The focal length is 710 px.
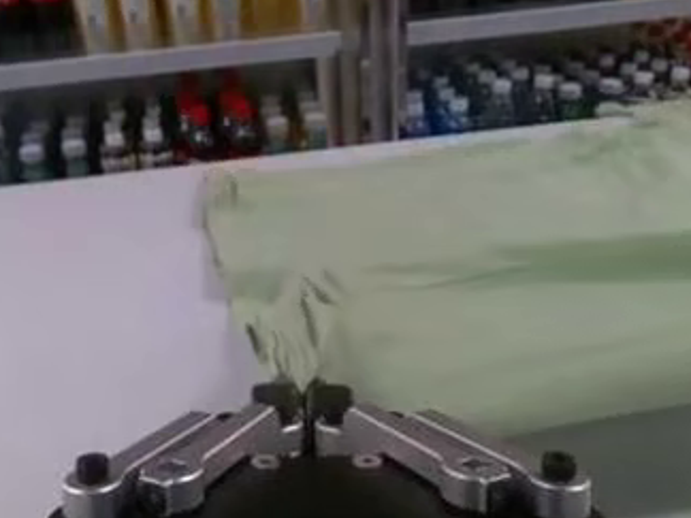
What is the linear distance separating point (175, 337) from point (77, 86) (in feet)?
3.84

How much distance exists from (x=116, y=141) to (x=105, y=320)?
2.979ft

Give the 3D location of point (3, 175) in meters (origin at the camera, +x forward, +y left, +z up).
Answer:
(1.168, 0.603, 0.145)

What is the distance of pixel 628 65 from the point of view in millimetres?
1425

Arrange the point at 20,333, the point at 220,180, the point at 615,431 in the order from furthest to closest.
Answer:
1. the point at 220,180
2. the point at 20,333
3. the point at 615,431

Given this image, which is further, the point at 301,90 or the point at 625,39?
the point at 625,39

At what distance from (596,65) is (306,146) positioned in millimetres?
639

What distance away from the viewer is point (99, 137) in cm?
126.5

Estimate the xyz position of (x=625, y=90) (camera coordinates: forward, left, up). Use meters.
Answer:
(1.358, -0.514, 0.314)

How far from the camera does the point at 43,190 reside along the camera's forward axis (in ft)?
1.52

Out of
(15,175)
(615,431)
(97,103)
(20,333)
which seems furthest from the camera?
(97,103)

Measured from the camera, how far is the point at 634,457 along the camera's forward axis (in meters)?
0.27

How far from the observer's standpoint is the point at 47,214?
1.427 feet

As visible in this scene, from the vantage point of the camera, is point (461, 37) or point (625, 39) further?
point (625, 39)

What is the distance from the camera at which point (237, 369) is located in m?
0.31

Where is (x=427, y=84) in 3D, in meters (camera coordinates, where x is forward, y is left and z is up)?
(1.413, -0.159, 0.348)

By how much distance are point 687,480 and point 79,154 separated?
1.10m

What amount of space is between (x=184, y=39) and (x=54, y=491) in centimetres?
99.7

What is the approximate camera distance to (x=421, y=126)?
1295 millimetres

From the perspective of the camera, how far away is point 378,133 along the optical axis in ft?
3.86

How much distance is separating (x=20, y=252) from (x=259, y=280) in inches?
6.00

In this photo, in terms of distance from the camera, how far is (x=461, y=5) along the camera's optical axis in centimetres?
123.1

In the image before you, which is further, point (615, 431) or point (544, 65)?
point (544, 65)
